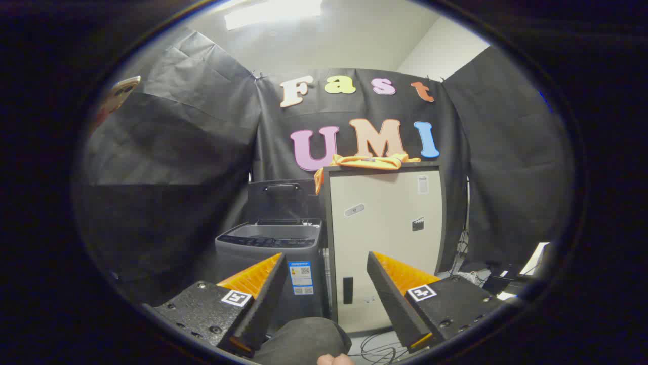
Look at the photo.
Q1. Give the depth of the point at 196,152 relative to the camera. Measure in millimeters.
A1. Looks like 513 millimeters.

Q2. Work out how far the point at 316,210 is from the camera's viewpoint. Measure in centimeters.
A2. Roughly 74.6 centimeters.

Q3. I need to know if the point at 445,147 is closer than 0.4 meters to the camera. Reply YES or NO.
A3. NO.

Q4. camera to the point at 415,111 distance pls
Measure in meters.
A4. About 0.913 meters from the camera.

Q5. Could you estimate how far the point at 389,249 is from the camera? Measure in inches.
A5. 16.8 inches from the camera.

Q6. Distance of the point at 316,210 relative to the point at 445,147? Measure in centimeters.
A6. Roughly 96.8 centimeters.

